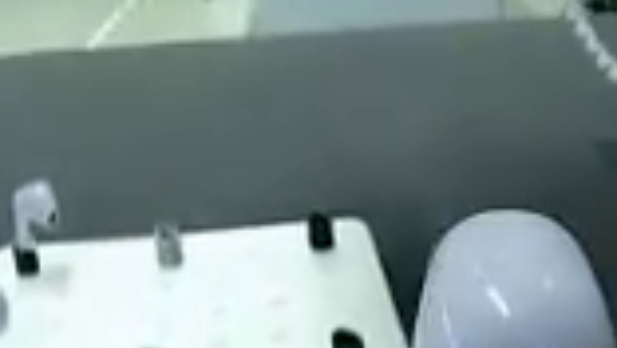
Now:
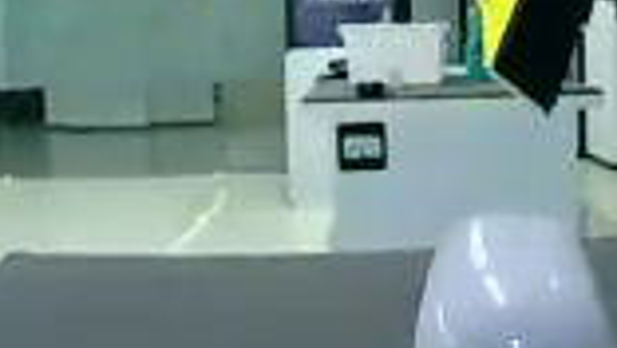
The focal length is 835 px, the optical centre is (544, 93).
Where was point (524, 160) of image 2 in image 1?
out of view
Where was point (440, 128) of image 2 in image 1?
out of view
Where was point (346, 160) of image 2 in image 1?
out of view
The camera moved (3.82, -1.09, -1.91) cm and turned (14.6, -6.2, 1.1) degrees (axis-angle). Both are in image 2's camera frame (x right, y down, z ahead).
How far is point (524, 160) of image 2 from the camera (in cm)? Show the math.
Match in image 1: out of view, so can't triangulate
Depth ~ 252.4 cm
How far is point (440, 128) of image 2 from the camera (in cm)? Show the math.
Match in image 1: out of view, so can't triangulate
Depth ~ 244.7 cm
